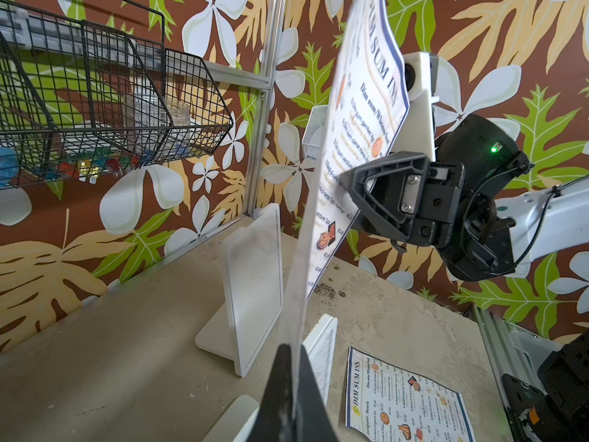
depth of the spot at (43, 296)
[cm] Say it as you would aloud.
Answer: thirty-nine centimetres
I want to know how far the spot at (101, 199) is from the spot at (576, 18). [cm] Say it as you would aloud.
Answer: eighty-nine centimetres
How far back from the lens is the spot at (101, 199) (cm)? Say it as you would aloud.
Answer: forty-two centimetres
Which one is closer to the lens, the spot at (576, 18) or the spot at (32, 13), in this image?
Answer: the spot at (32, 13)
